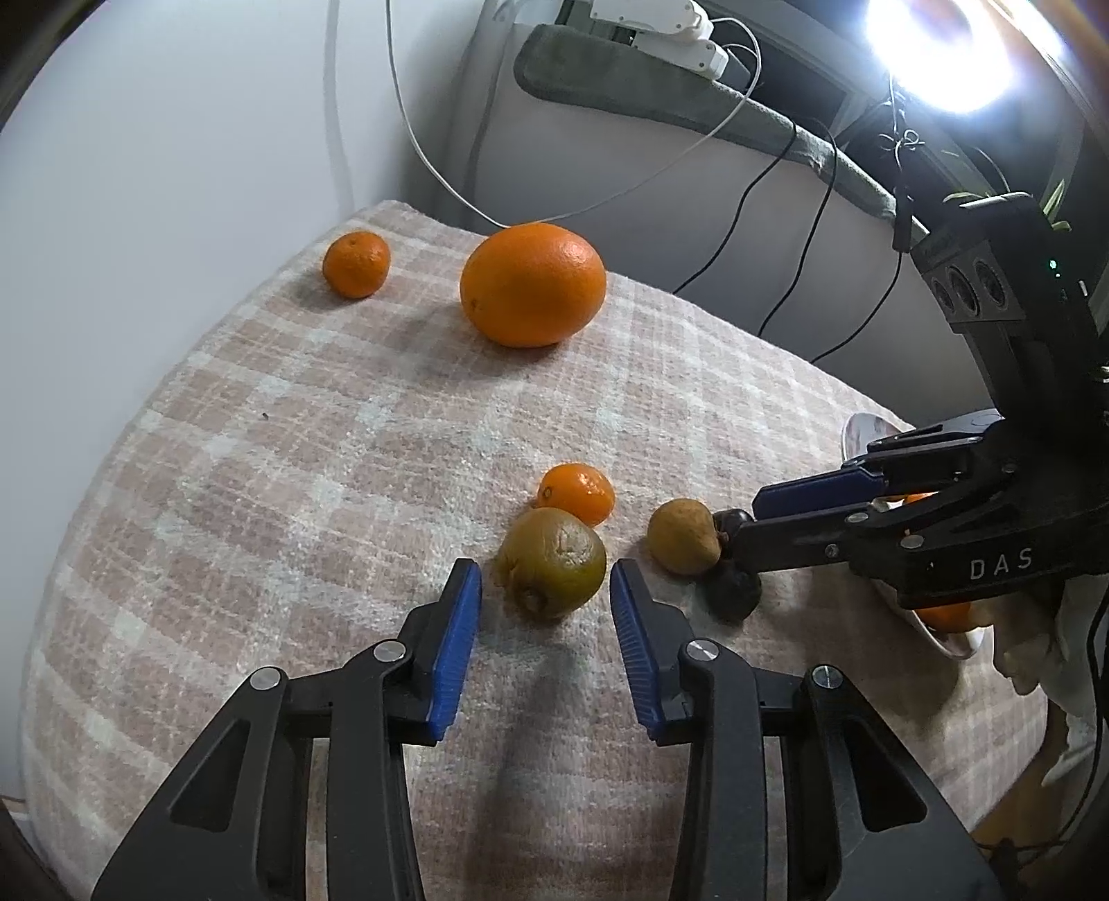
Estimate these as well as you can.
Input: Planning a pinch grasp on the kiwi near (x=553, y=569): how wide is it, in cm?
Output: 3.2 cm.
